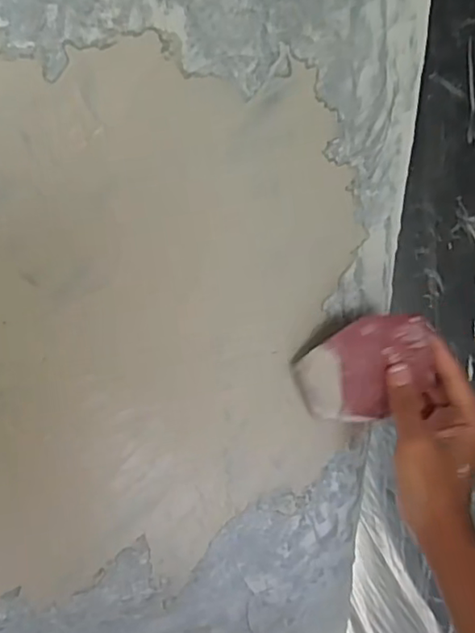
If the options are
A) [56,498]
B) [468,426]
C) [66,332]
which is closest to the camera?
[66,332]

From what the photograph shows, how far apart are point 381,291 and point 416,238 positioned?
0.298ft

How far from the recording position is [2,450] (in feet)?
1.137

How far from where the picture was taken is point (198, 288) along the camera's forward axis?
37.2 cm

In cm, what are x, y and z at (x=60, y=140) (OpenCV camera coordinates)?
(-9.4, -9.3, 30.1)

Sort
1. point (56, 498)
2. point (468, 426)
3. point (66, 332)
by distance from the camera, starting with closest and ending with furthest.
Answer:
point (66, 332)
point (56, 498)
point (468, 426)

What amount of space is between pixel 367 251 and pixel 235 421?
16.0 cm

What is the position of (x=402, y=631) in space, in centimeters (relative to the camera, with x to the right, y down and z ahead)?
(25.5, 48.6, 86.0)

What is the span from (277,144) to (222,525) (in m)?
0.296

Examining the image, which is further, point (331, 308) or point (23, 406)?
point (331, 308)

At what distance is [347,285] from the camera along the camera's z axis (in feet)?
1.411

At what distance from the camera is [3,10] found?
270mm

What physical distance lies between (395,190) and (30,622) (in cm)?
41.4

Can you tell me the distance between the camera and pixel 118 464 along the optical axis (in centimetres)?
38.8

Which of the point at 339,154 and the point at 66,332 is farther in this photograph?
the point at 339,154

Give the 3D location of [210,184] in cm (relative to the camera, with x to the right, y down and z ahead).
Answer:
(-1.7, -8.1, 35.3)

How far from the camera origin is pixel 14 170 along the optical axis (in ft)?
0.962

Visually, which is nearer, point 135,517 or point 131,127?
point 131,127

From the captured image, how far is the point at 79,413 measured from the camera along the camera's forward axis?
0.362 m

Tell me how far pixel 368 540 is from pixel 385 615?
0.504 feet

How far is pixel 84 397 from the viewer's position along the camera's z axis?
36.0cm

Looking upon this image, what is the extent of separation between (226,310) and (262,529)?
0.697ft

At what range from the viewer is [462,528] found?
40.2 centimetres
